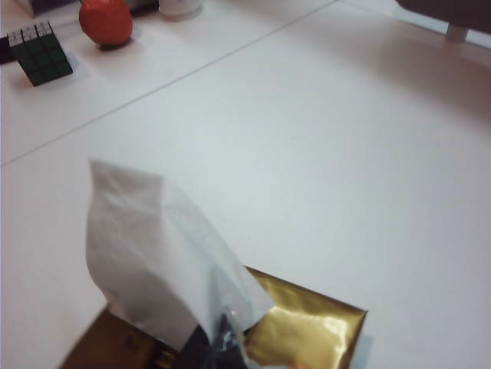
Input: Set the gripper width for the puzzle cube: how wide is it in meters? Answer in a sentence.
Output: The estimated width of the puzzle cube is 0.06 m.
